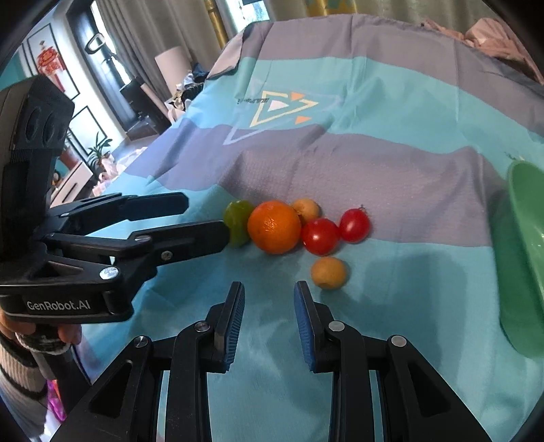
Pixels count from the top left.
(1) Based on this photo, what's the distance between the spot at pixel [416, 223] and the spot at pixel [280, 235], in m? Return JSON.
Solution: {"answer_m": 0.123}
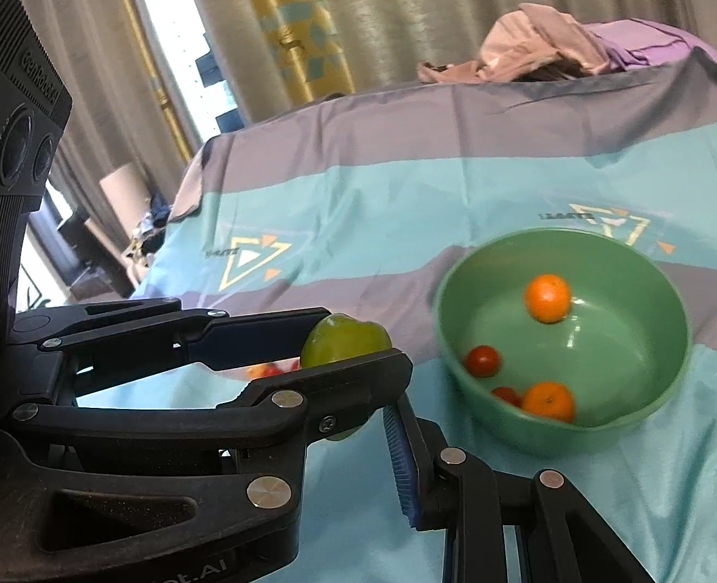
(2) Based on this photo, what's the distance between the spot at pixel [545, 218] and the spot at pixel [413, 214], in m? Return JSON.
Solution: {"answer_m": 0.199}
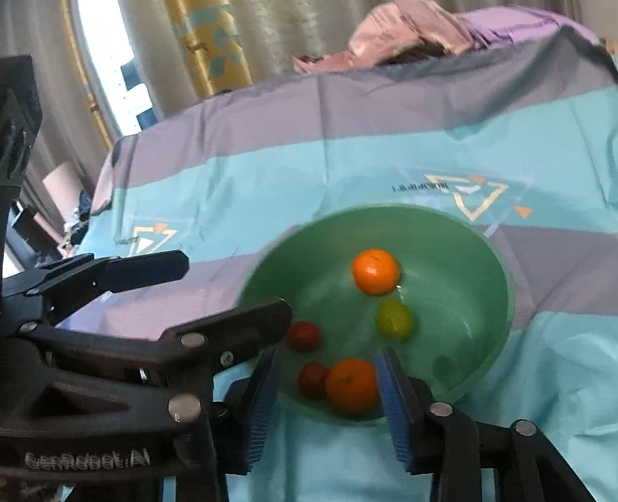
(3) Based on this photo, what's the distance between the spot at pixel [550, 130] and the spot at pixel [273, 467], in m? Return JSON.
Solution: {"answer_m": 0.587}
